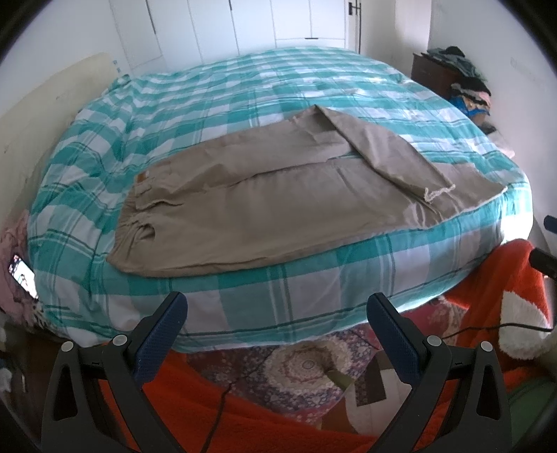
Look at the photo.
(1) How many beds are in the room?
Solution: One
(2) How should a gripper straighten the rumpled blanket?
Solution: Pinch an edge and pull it gently flat
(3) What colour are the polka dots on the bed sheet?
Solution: It has no polka dots; it has teal and white stripes
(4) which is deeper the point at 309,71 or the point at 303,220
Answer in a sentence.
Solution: Of the point at 309,71 and the point at 303,220, the more distant from the viewpoint is the point at 309,71.
